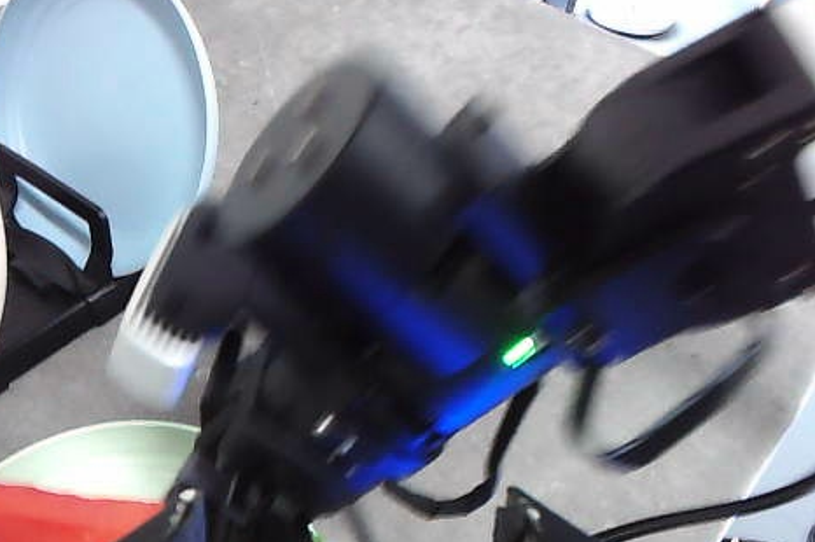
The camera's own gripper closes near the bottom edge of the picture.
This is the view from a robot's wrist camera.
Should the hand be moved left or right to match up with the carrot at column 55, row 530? left
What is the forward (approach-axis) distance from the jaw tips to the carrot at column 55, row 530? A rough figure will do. 13 cm
